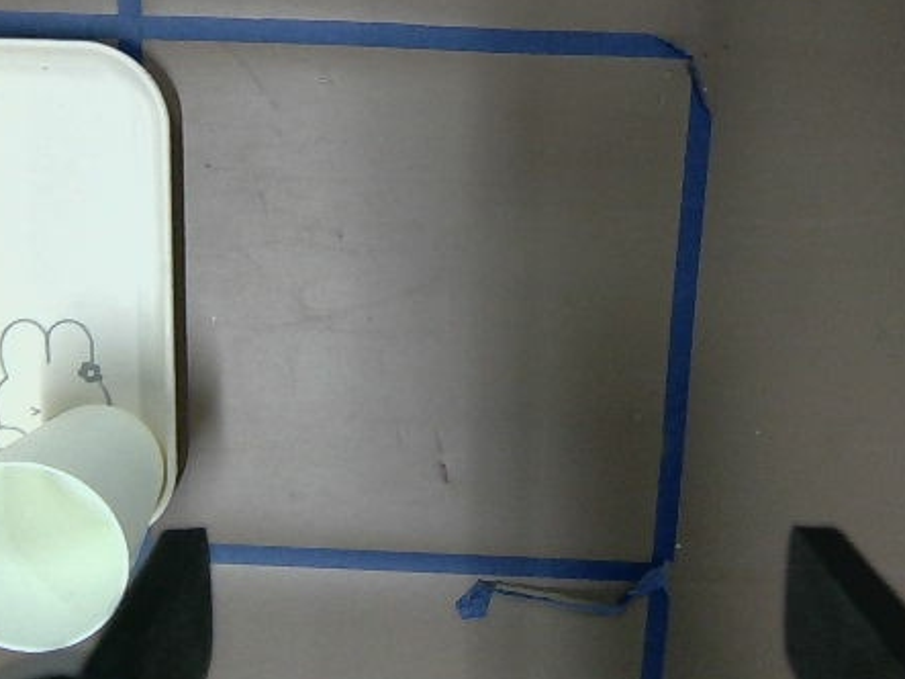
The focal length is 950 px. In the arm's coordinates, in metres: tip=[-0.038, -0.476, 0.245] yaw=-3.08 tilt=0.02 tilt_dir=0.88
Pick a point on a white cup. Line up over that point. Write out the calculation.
White cup: pixel (31, 540)
Where the gripper would land: (476, 263)
Error right in the image ≈ -0.190 m
Error up in the image ≈ -0.110 m
Image right, in the arm's axes = (cos(yaw), sin(yaw)) = (cos(-3.08), sin(-3.08)) = (-0.998, -0.062)
Image up, in the arm's axes = (-sin(yaw), cos(yaw)) = (0.062, -0.998)
Move = error right × image right + error up × image up = -0.190 × (-0.998, -0.062) + (-0.110) × (0.062, -0.998) = (0.183, 0.122) m
Goal = tip + move = (-0.038, -0.476) + (0.183, 0.122) = (0.145, -0.354) m
Length of the move = √(0.183² + 0.122²) = 0.220 m
Already lined up (within 0.02 m)? 0.220 ≥ 0.02, so no
